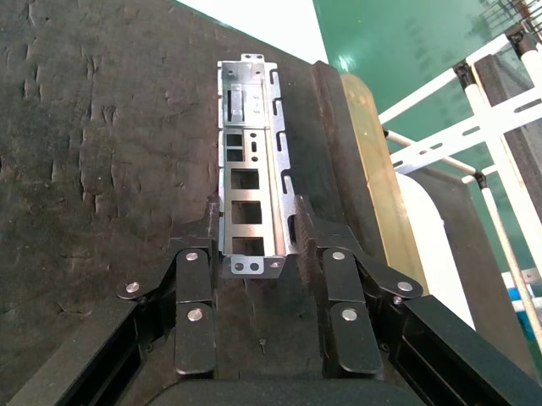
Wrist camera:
checking depth order, the point at 329,266 or the point at 268,204 nearer the camera?
(A) the point at 268,204 (B) the point at 329,266
=> (B)
Say which is nearer to the lens: the point at 235,315 or the point at 462,271.
(A) the point at 462,271 (B) the point at 235,315
=> (B)
What's the depth of the point at 487,242 in this frame?
(A) 33.8 cm (B) 287.0 cm (C) 68.9 cm (D) 140.7 cm
=> (D)
Is the separation between the point at 8,353 and the camera under 19 cm?
(A) No (B) Yes
=> (B)
